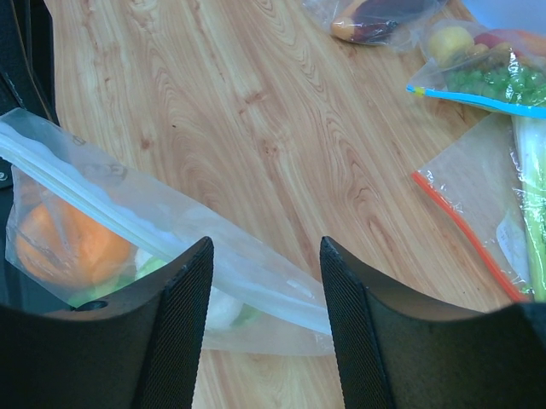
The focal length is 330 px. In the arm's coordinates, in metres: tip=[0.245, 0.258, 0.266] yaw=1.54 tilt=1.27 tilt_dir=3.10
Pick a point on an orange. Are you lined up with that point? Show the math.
Orange: pixel (90, 247)
Spot straight below the gripper: (255, 307)
Offset right in the picture ~ -0.141 m
Offset up in the picture ~ 0.034 m
Picture right, in the arm's axes = (cos(yaw), sin(yaw)) = (cos(1.54), sin(1.54)) = (0.031, 1.000)
Picture up, in the arm's axes = (-sin(yaw), cos(yaw)) = (-1.000, 0.031)
Move = offset right * picture right + offset up * picture up = -0.141 * (0.031, 1.000) + 0.034 * (-1.000, 0.031) = (-0.038, -0.140) m
Target = tip + move = (0.245, 0.258) + (-0.038, -0.140) = (0.207, 0.118) m
Distance to move = sqrt((-0.038)**2 + (-0.140)**2) = 0.145 m
Lined up (within 0.02 m)? 0.145 >= 0.02, so no
